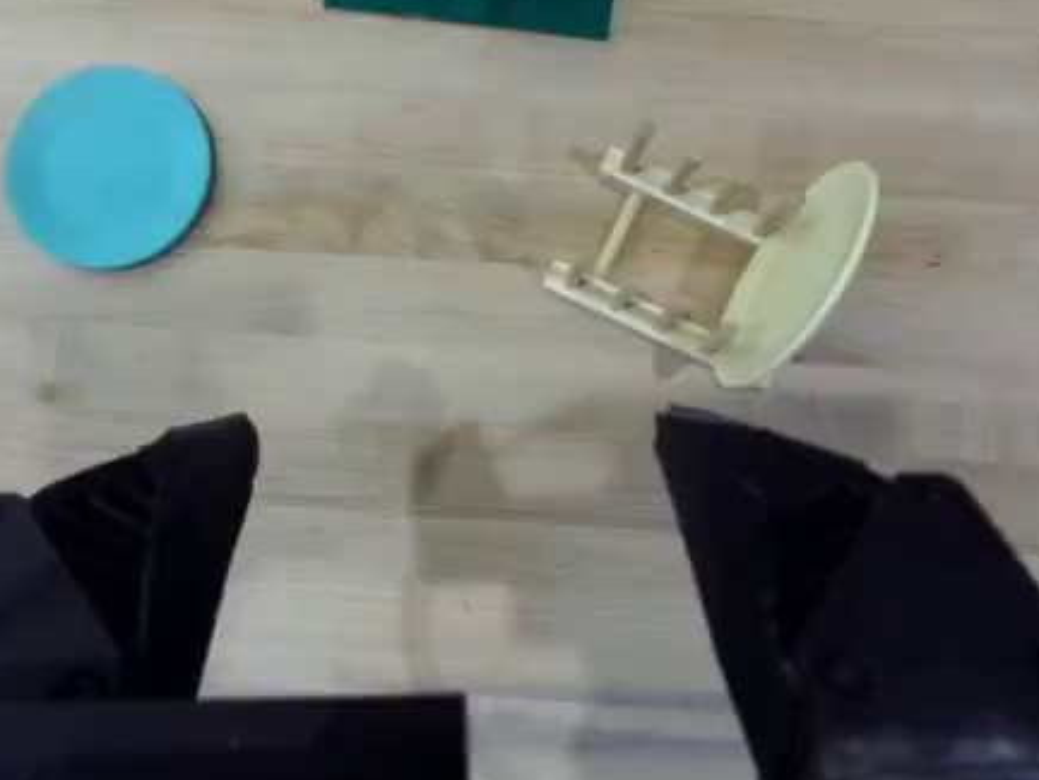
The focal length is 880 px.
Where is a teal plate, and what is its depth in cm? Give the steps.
Position in the image: (111, 160)
Edges: (6, 167), (212, 167)
Size in the image = 212 - 6 = 206 px
True size: about 11.6 cm
Depth = focal length * true size / size in the image = 880 * 11.6 / 206 = 49.6 cm
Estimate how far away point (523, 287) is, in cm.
47.2
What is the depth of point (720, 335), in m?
0.44
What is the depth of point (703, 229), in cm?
47.0
